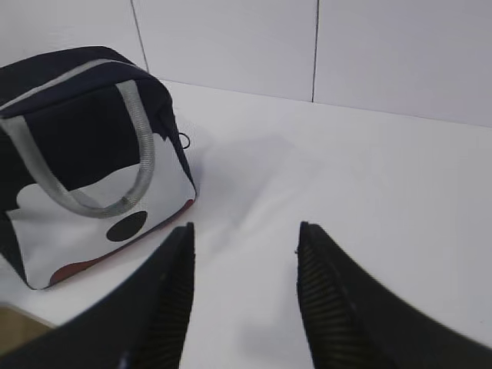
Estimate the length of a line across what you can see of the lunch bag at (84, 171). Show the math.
True size ~ 24.8 cm
Edges: (51, 52), (108, 255)
Size in the image = sqrt((108 - 51)**2 + (255 - 52)**2) = 211 px
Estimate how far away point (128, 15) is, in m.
0.83
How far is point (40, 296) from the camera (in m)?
0.44
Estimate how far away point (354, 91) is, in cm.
71.1
